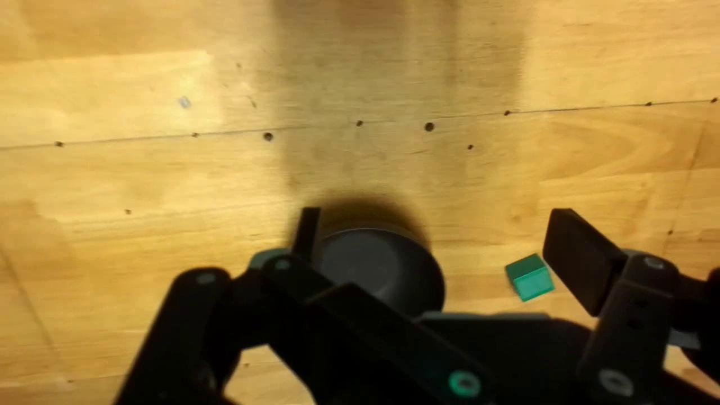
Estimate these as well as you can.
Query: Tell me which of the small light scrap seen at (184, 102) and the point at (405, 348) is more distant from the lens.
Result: the small light scrap seen at (184, 102)
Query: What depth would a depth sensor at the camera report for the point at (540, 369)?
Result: 8.0 cm
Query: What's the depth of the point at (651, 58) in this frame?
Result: 39.7 cm
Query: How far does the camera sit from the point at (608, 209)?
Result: 45.1 cm
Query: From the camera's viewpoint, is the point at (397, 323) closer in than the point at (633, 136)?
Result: yes
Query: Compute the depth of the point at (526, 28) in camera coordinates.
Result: 38.2 cm
